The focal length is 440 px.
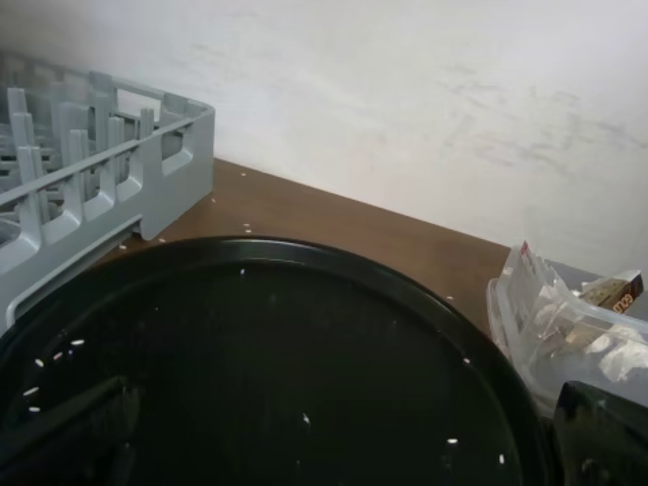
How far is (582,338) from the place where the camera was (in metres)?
0.301

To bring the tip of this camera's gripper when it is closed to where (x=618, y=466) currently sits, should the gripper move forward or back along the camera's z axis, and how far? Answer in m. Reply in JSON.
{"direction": "back", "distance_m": 0.023}

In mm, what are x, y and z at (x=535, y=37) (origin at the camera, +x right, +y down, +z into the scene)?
(247, -240, 495)

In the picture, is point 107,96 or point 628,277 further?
point 107,96

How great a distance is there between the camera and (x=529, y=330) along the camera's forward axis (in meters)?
0.315

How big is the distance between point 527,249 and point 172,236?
0.341 metres

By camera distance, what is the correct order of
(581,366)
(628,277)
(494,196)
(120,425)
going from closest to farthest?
(120,425), (581,366), (628,277), (494,196)

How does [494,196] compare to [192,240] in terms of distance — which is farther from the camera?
[494,196]

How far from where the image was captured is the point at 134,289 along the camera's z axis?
36.6 cm

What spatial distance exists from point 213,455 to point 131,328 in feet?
0.399

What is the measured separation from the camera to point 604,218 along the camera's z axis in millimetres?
573

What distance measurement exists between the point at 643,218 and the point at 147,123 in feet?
2.026

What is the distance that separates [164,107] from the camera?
53.1 centimetres

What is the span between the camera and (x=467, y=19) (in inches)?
19.83

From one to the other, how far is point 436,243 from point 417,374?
0.264 meters

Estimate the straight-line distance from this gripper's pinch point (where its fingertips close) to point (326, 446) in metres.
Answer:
0.205

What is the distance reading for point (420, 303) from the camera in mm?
405

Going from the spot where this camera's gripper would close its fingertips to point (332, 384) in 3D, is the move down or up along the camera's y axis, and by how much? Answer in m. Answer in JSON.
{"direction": "down", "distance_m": 0.069}

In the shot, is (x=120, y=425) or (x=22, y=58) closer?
(x=120, y=425)

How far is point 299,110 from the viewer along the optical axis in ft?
1.966

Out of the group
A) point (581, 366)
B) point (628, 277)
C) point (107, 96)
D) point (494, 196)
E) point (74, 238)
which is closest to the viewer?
point (581, 366)

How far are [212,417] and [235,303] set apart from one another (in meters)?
0.116

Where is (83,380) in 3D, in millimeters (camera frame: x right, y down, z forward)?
(-152, 87, 284)

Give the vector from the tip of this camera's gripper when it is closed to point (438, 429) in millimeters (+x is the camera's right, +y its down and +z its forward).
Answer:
(76, 97, 209)

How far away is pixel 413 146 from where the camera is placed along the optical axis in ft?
1.922

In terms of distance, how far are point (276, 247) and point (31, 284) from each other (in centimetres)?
20.4

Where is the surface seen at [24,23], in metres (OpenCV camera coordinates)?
(-0.421, -0.310, 0.633)
